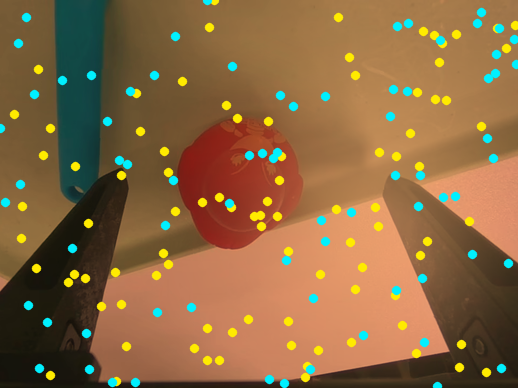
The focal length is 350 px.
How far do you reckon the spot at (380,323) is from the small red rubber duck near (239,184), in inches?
5.7 inches
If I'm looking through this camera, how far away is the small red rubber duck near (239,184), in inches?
4.2 inches
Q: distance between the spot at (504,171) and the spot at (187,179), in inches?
5.1 inches
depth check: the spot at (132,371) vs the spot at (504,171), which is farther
The spot at (132,371)
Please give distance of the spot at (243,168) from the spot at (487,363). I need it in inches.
3.0 inches
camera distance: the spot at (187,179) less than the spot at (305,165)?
Yes
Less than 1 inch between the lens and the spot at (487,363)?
No
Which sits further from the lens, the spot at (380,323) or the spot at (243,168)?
The spot at (380,323)
